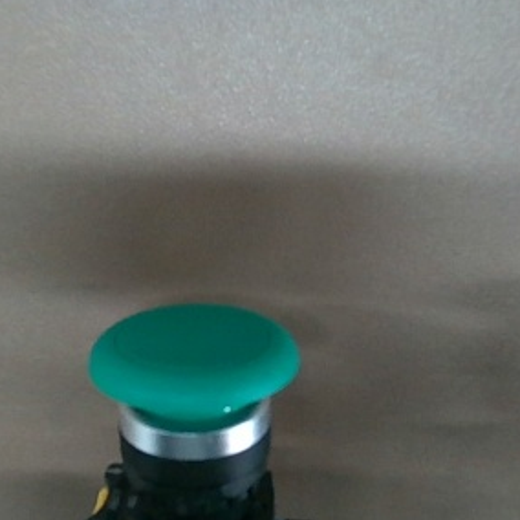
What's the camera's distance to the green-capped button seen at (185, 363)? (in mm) Approx. 128 millimetres.
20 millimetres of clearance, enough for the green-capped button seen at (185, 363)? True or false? False.
